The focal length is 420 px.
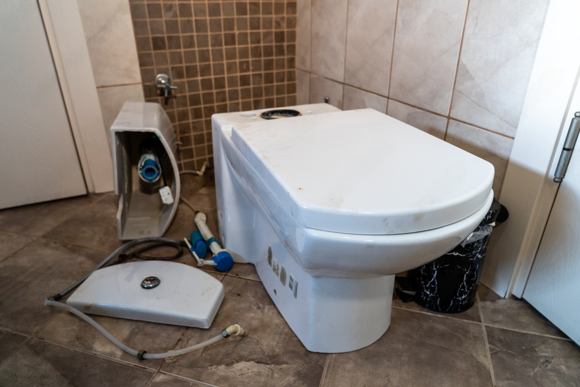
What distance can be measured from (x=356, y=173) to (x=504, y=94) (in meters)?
0.44

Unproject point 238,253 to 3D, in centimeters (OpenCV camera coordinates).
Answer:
(-14, 16, 111)

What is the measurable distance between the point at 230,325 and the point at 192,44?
0.95 meters

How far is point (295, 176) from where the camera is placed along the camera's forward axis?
0.64 meters

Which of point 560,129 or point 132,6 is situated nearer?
point 560,129

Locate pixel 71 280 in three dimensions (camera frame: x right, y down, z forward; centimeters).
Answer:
(-55, 22, 105)

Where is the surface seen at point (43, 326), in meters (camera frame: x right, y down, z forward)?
(-0.54, 0.29, 0.91)

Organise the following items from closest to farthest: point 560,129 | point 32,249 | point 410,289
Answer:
point 560,129 < point 410,289 < point 32,249

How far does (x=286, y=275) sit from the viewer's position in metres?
0.88

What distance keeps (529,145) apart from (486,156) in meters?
0.10

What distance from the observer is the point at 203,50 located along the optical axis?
143 cm

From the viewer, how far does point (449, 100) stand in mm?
981

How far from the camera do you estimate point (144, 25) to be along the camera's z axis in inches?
52.0

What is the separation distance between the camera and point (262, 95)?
1.60 m

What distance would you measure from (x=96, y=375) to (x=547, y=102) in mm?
1008

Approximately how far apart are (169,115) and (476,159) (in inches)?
43.1

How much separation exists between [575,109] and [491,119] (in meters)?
0.16

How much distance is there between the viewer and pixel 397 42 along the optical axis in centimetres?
109

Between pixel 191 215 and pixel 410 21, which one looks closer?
pixel 410 21

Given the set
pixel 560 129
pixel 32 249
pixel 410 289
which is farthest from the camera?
pixel 32 249

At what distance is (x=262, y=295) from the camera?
1006 millimetres

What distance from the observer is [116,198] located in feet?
4.76

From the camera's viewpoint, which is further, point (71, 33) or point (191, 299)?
point (71, 33)
